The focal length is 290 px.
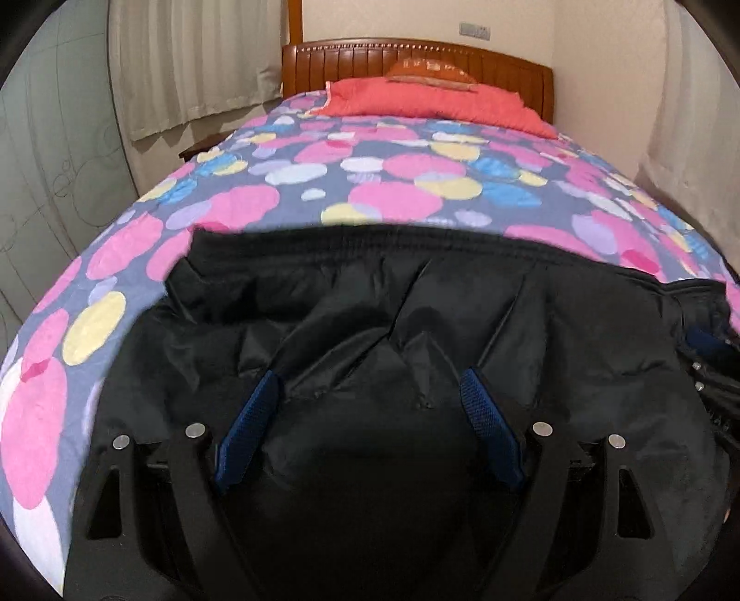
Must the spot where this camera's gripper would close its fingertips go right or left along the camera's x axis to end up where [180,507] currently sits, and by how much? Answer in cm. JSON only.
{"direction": "left", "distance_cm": 4.0}

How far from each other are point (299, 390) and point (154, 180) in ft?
7.243

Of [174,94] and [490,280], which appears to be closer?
[490,280]

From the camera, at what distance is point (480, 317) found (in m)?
0.158

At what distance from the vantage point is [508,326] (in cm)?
15.6

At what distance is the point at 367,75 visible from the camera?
3.528 ft

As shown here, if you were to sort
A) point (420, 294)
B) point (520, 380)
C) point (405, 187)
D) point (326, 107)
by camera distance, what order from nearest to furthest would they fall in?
point (520, 380) < point (420, 294) < point (405, 187) < point (326, 107)

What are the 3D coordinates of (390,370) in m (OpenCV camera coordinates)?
(0.010, 0.037, 0.145)

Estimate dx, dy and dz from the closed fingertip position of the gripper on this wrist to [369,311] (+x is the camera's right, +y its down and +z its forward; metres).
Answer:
(0.000, -0.028, 0.028)

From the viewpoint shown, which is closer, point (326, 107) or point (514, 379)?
point (514, 379)

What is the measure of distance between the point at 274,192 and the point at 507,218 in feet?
1.027

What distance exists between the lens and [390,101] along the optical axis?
2.755 feet

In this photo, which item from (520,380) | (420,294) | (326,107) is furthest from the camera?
(326,107)

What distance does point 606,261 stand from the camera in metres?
0.251

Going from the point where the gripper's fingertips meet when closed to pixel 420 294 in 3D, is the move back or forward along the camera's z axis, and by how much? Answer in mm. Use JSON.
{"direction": "forward", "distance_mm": 33}

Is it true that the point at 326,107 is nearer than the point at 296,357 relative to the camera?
No

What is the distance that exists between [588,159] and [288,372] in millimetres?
1084

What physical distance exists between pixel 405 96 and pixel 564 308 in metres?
0.993

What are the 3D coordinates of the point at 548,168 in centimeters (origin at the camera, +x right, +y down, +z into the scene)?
(38.7, -28.5, 48.5)

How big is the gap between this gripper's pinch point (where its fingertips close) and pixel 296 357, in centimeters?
4.0

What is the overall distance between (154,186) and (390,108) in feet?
5.836

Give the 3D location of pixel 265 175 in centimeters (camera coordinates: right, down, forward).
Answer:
(-17.6, -20.7, 42.4)

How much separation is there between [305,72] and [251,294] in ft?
4.783

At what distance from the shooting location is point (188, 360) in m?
0.141

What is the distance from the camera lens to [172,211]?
35.6cm

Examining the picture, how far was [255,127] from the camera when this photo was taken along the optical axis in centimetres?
78.0

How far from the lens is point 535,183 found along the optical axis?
0.405 m
